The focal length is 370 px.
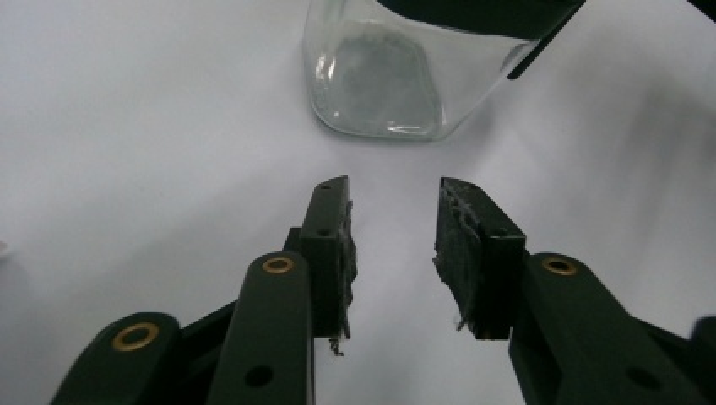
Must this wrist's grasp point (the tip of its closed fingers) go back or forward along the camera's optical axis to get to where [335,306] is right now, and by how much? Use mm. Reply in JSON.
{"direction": "back", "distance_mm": 37}

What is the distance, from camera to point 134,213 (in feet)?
0.402

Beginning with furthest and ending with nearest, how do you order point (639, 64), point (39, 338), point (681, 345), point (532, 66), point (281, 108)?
1. point (639, 64)
2. point (532, 66)
3. point (281, 108)
4. point (39, 338)
5. point (681, 345)

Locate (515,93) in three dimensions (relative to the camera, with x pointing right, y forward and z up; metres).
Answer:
(0.092, 0.213, 0.064)

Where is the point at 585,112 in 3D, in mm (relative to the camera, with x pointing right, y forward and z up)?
(142, 228, 57)

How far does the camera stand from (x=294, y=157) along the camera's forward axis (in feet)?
0.493

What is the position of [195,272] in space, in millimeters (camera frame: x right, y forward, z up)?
(-54, 121, -23)

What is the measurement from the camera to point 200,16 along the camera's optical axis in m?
0.165

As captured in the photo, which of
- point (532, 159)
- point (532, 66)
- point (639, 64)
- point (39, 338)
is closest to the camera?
point (39, 338)

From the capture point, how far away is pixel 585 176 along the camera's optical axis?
0.202m

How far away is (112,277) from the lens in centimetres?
11.3

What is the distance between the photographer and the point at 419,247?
151 millimetres

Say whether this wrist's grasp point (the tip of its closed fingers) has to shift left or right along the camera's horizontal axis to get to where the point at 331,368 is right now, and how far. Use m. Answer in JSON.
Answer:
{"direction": "left", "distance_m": 0.019}

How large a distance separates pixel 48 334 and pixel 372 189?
4.56 inches

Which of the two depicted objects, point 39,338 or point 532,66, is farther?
point 532,66

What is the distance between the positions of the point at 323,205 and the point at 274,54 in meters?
0.111

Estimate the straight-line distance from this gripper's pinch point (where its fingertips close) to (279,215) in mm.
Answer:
48

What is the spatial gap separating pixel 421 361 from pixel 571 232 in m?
0.107

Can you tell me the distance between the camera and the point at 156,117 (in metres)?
0.139

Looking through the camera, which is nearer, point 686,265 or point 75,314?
point 75,314

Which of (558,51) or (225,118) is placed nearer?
(225,118)

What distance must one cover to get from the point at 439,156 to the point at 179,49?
124mm

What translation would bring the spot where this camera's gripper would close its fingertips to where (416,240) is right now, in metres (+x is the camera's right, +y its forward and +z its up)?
(0.014, 0.041, -0.014)

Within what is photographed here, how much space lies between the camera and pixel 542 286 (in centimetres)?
6.3

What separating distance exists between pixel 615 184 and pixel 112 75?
0.834ft

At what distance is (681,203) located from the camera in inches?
8.68

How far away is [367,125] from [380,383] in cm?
10.7
